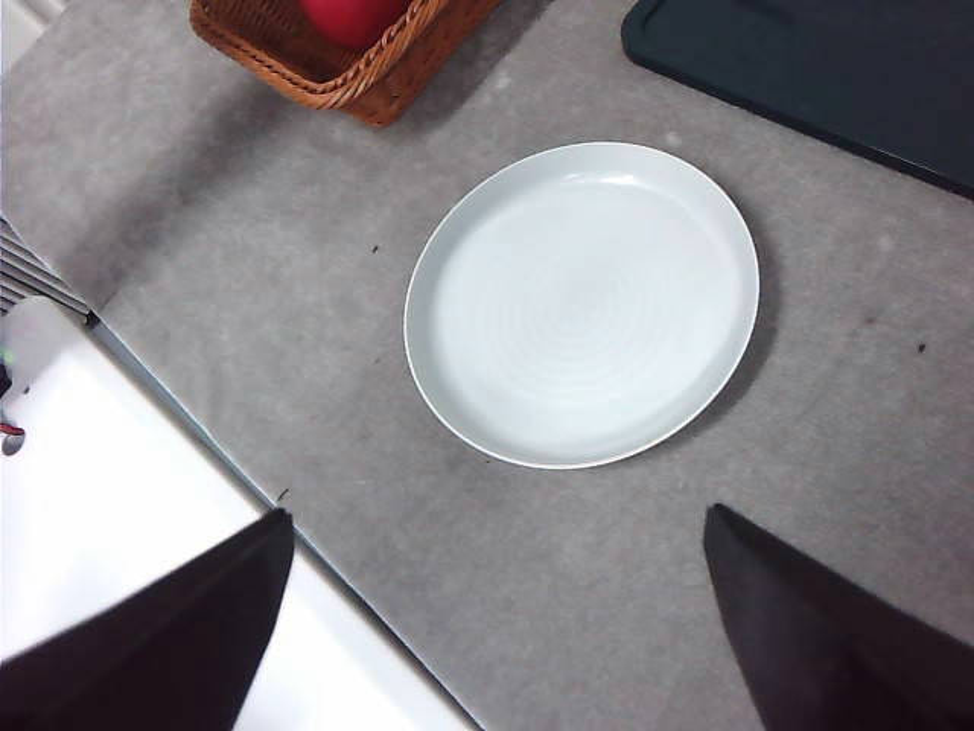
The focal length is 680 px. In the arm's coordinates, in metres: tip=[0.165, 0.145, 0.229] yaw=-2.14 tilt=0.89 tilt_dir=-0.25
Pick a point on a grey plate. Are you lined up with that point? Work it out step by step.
Grey plate: at (583, 303)
Where the gripper would land if lowered straight down: (667, 632)
Error right in the image ~ -0.026 m
Error up in the image ~ 0.163 m
Image right, in the arm's axes = (cos(yaw), sin(yaw)) = (cos(-2.14), sin(-2.14)) = (-0.539, -0.842)
Image up, in the arm's axes = (-sin(yaw), cos(yaw)) = (0.842, -0.539)
Move = error right * image right + error up * image up = -0.026 * (-0.539, -0.842) + 0.163 * (0.842, -0.539) = (0.151, -0.066) m
New position = tip + move = (0.165, 0.145) + (0.151, -0.066) = (0.316, 0.079) m
Distance to move = sqrt(0.151**2 + (-0.066)**2) = 0.165 m
Lined up (within 0.02 m)? 0.165 >= 0.02, so no
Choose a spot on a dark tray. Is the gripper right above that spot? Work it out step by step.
Dark tray: at (822, 69)
Where the gripper would land if lowered straight down: (667, 632)
Error right in the image ~ 0.110 m
Error up in the image ~ 0.278 m
Image right, in the arm's axes = (cos(yaw), sin(yaw)) = (cos(-2.14), sin(-2.14)) = (-0.539, -0.842)
Image up, in the arm's axes = (-sin(yaw), cos(yaw)) = (0.842, -0.539)
Move = error right * image right + error up * image up = 0.110 * (-0.539, -0.842) + 0.278 * (0.842, -0.539) = (0.175, -0.242) m
New position = tip + move = (0.165, 0.145) + (0.175, -0.242) = (0.340, -0.097) m
Distance to move = sqrt(0.175**2 + (-0.242)**2) = 0.299 m
Lined up (within 0.02 m)? 0.299 >= 0.02, so no
